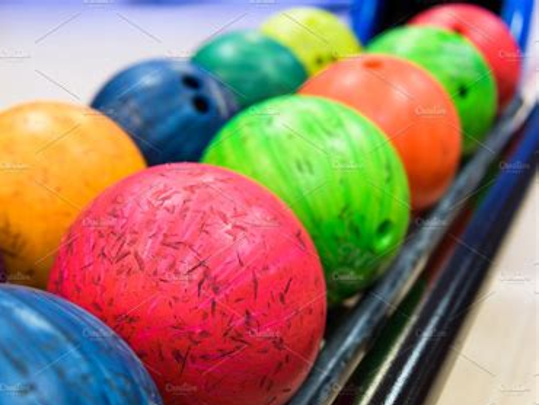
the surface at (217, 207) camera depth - 118.8cm.
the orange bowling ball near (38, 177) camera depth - 137.4cm.
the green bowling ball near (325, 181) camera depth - 136.3cm.
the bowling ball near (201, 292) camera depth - 115.0cm.
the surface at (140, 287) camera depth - 115.1cm.
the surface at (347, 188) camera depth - 137.3cm.
